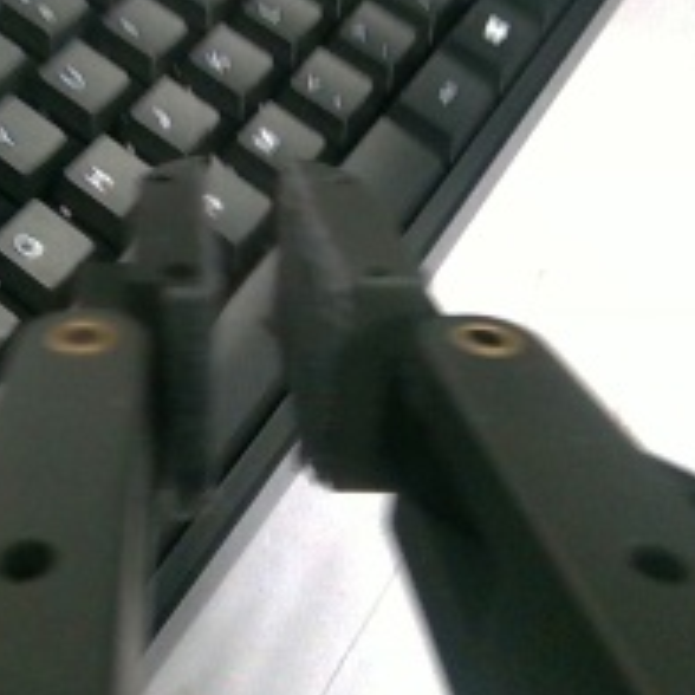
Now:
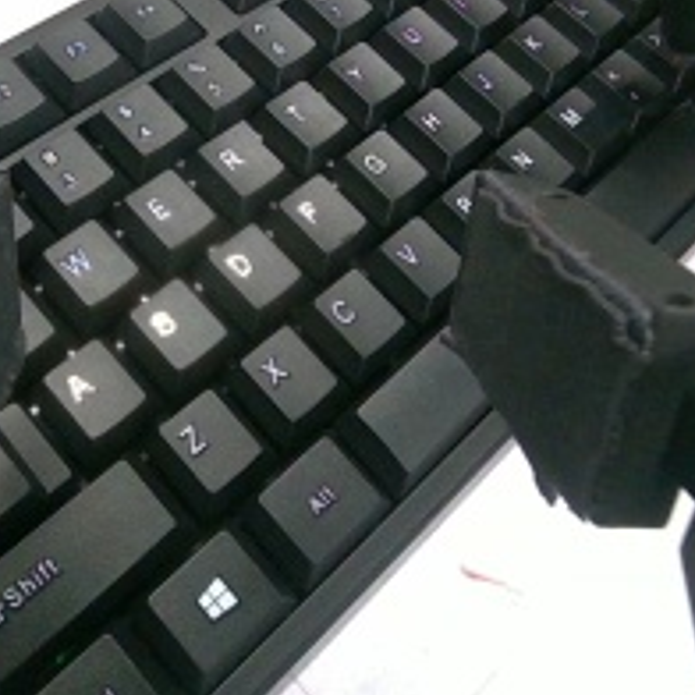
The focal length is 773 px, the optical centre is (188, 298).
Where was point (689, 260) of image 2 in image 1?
[442, 269]
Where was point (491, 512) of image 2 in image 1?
[228, 629]
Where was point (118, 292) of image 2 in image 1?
out of view
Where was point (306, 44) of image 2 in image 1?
out of view
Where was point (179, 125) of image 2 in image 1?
out of view
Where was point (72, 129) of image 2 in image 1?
out of view
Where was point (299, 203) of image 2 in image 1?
out of view
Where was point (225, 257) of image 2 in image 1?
out of view
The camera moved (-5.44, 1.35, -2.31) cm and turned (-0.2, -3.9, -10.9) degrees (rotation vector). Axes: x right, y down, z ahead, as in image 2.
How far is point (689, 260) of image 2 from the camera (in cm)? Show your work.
Same point in image 1: (442, 269)
Lens distortion: small
Corrected for the turn = (442, 269) rotated by (0.2, 3.9, 10.9) degrees = (503, 320)
Parallax in x = 503 - 689 = -186 px
Pixels from centre = 503 - 188 = 315 px
Depth = (focal length * move right - pixels from centre * move ahead) / parallax = (773 * (-5.44) - 315 * (-2.31)) / (-186) = (-4205.12 - (-727.65)) / (-186) = -3477.47 / (-186) = 18.7 cm
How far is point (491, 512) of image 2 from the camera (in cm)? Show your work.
Same point in image 1: (228, 629)
Lens distortion: small
Corrected for the turn = (228, 629) rotated by (0.2, 3.9, 10.9) degrees = (217, 633)
Parallax in x = 217 - 491 = -274 px
Pixels from centre = 217 - 188 = 29 px
Depth = (focal length * move right - pixels from centre * move ahead) / parallax = (773 * (-5.44) - 29 * (-2.31)) / (-274) = (-4205.12 - (-66.99)) / (-274) = -4138.13 / (-274) = 15.1 cm
